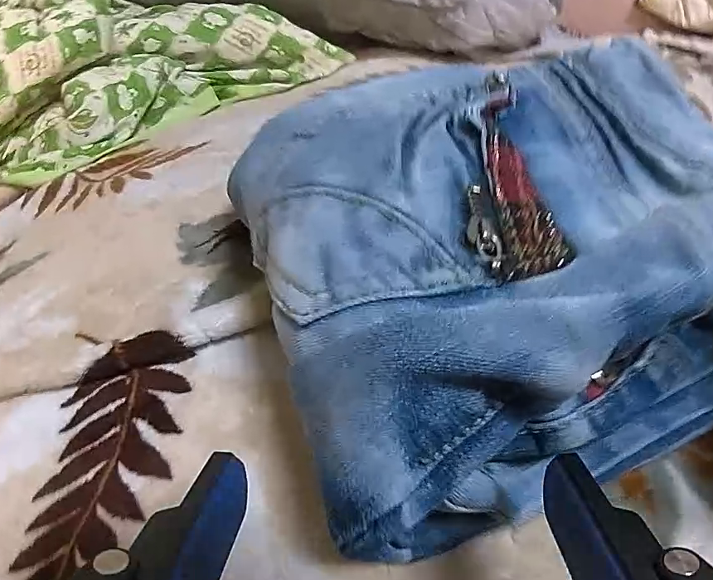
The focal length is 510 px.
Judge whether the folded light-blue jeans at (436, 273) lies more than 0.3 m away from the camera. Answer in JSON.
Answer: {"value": false}
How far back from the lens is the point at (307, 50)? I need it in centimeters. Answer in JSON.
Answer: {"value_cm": 44.6}
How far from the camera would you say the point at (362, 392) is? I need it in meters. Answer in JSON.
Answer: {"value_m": 0.122}
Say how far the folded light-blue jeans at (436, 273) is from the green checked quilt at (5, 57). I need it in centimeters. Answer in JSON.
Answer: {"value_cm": 41.1}
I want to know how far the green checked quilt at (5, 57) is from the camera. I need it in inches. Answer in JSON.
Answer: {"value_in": 12.5}
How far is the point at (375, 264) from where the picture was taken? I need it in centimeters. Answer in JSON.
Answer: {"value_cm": 14.7}
